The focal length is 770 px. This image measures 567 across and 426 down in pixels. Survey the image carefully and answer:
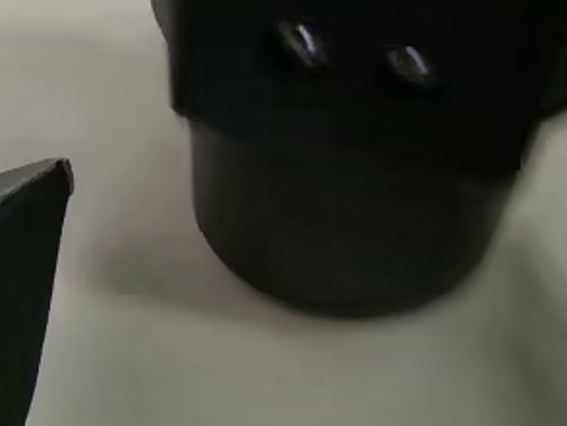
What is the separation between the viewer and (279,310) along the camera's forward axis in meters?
0.11

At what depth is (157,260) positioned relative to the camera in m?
0.11

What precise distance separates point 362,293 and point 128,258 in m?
0.03

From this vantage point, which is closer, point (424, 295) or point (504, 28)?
point (504, 28)

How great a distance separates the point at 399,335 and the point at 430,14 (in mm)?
52

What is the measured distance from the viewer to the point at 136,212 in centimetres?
11.5

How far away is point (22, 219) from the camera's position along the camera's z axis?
0.08 m

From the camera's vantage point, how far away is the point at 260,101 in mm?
72

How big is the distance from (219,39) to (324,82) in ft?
0.03

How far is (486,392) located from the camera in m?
0.10

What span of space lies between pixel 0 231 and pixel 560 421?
6.9 centimetres

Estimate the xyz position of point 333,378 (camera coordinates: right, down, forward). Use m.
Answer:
(0.006, 0.021, 0.100)

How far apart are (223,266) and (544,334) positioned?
4.5 centimetres

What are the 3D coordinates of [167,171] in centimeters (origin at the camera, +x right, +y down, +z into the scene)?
(-1.8, -0.7, 12.0)

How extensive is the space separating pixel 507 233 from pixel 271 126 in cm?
5.5

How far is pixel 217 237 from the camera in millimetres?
107

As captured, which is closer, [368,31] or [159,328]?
[368,31]

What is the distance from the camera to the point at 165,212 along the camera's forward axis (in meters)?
0.12

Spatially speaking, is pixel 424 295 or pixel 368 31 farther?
pixel 424 295

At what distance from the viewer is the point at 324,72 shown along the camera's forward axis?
0.224 ft

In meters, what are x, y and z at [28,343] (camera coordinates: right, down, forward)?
(-0.028, 0.014, 0.084)
